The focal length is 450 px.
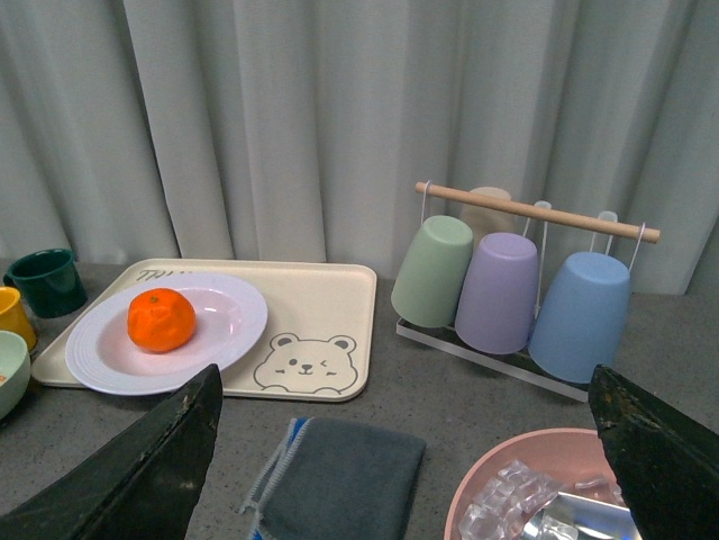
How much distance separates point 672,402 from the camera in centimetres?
46.8

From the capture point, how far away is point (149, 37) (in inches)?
20.26

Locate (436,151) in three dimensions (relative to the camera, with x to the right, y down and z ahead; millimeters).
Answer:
(101, -165, 593)

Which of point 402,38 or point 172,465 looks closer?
point 172,465

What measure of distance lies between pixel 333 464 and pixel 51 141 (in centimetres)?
61.5

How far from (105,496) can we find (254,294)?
53.5 cm

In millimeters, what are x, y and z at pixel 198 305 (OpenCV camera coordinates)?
(-221, 41, 610)

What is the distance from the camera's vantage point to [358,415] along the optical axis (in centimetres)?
45.4

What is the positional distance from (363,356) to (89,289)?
444mm

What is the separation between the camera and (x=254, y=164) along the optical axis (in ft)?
1.942

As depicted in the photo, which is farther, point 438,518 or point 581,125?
point 581,125

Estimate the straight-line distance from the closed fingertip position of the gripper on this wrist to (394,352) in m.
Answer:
0.444

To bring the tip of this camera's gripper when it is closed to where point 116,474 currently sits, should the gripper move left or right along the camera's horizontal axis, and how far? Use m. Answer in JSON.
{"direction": "left", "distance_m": 0.044}

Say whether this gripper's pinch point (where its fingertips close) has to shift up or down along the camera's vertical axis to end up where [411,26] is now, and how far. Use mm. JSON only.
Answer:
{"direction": "up", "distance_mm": 304}

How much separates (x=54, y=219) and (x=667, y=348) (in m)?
0.898

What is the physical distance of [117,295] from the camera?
1.912ft

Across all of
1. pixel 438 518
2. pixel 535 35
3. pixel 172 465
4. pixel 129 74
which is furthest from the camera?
pixel 129 74

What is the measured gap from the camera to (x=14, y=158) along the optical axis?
638 millimetres

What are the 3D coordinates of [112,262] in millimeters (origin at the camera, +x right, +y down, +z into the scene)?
(-417, -22, 749)

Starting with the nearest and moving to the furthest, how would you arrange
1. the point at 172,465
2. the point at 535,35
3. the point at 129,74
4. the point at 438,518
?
the point at 172,465 → the point at 438,518 → the point at 535,35 → the point at 129,74

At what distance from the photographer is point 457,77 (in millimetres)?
562

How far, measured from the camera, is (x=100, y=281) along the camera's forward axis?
693mm

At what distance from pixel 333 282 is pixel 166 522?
594 mm

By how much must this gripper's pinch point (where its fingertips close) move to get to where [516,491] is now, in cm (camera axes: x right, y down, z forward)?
(9.7, 12.2, 19.7)

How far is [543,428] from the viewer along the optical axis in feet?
1.439

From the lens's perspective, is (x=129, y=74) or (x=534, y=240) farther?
(x=129, y=74)

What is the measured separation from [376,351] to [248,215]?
0.293 metres
